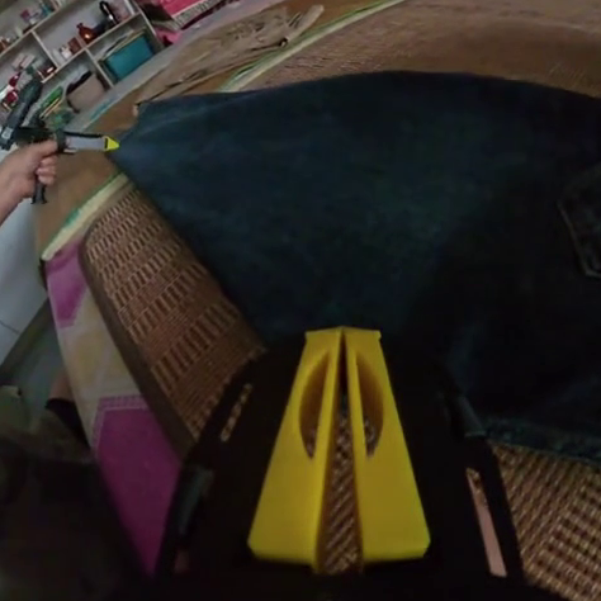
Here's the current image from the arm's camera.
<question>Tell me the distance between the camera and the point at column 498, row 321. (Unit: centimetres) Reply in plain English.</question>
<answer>Roughly 20.6 cm from the viewpoint.</answer>
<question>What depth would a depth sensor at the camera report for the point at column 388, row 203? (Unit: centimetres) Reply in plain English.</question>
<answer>30.5 cm or so.</answer>
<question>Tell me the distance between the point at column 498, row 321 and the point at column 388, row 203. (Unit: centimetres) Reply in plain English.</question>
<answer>14.8 cm or so.</answer>
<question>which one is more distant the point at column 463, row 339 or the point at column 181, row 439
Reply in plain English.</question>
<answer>The point at column 181, row 439, by depth.</answer>
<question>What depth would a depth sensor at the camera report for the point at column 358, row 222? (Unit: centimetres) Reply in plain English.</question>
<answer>The point at column 358, row 222 sits about 31.0 cm away.</answer>
